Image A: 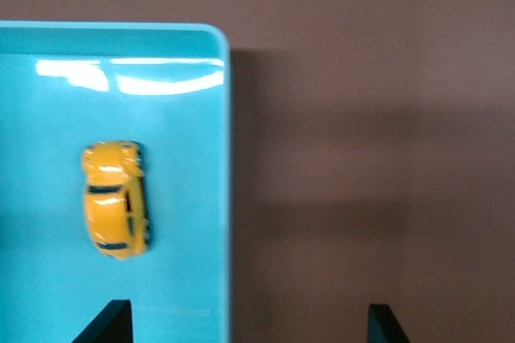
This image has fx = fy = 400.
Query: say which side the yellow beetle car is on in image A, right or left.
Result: Left.
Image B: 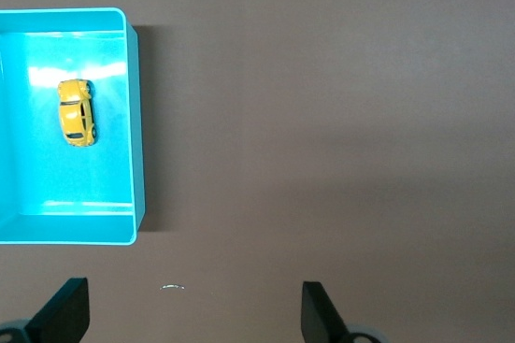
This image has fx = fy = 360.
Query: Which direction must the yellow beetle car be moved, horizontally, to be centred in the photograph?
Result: Right.
